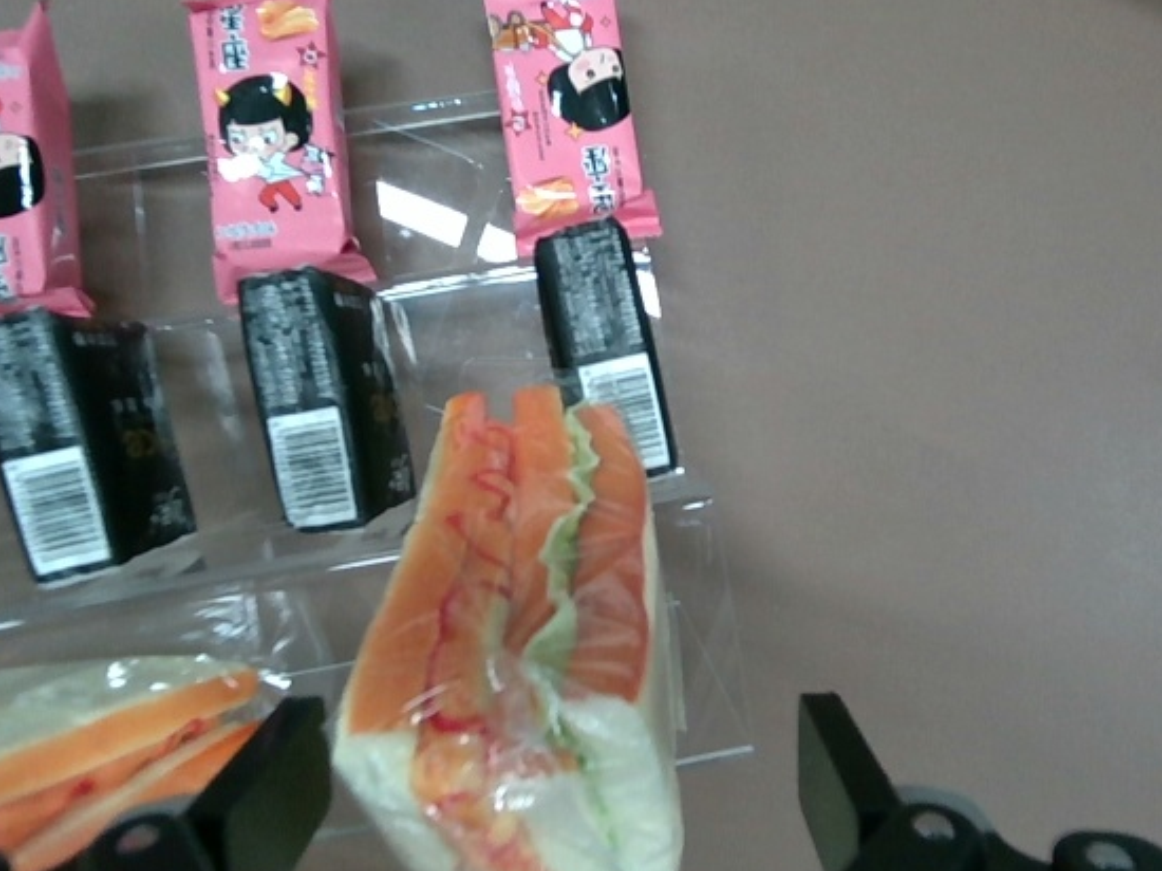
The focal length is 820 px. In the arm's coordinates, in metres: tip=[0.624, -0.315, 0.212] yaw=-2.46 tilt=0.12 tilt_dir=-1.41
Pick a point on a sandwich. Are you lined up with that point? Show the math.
Sandwich: pixel (531, 656)
Where the gripper would land: (571, 703)
Gap right in the picture ≈ -0.006 m
Gap up in the picture ≈ 0.018 m
Picture right, in the arm's axes = (cos(yaw), sin(yaw)) = (cos(-2.46), sin(-2.46)) = (-0.777, -0.630)
Picture up, in the arm's axes = (-sin(yaw), cos(yaw)) = (0.630, -0.777)
Move = gap right * picture right + gap up * picture up = -0.006 * (-0.777, -0.630) + 0.018 * (0.630, -0.777) = (0.016, -0.010) m
Target = tip + move = (0.624, -0.315) + (0.016, -0.010) = (0.640, -0.325) m
Length of the move = sqrt(0.016^2 + (-0.010)^2) = 0.019 m
Lined up (within 0.02 m)? 0.019 < 0.02, so yes
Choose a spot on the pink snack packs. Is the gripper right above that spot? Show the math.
Pink snack packs: pixel (271, 117)
Where the gripper would land: (571, 703)
Gap right in the picture ≈ -0.107 m
Gap up in the picture ≈ 0.164 m
Picture right, in the arm's axes = (cos(yaw), sin(yaw)) = (cos(-2.46), sin(-2.46)) = (-0.777, -0.630)
Picture up, in the arm's axes = (-sin(yaw), cos(yaw)) = (0.630, -0.777)
Move = gap right * picture right + gap up * picture up = -0.107 * (-0.777, -0.630) + 0.164 * (0.630, -0.777) = (0.186, -0.060) m
Target = tip + move = (0.624, -0.315) + (0.186, -0.060) = (0.810, -0.375) m
Length of the move = sqrt(0.186^2 + (-0.060)^2) = 0.195 m
Lined up (within 0.02 m)? 0.195 >= 0.02, so no
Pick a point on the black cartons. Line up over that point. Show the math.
Black cartons: pixel (322, 425)
Where the gripper would land: (571, 703)
Gap right in the picture ≈ -0.068 m
Gap up in the picture ≈ 0.053 m
Picture right, in the arm's axes = (cos(yaw), sin(yaw)) = (cos(-2.46), sin(-2.46)) = (-0.777, -0.630)
Picture up, in the arm's axes = (-sin(yaw), cos(yaw)) = (0.630, -0.777)
Move = gap right * picture right + gap up * picture up = -0.068 * (-0.777, -0.630) + 0.053 * (0.630, -0.777) = (0.086, 0.002) m
Target = tip + move = (0.624, -0.315) + (0.086, 0.002) = (0.710, -0.313) m
Length of the move = sqrt(0.086^2 + 0.002^2) = 0.086 m
Lined up before the move (within 0.02 m)? 0.086 >= 0.02, so no
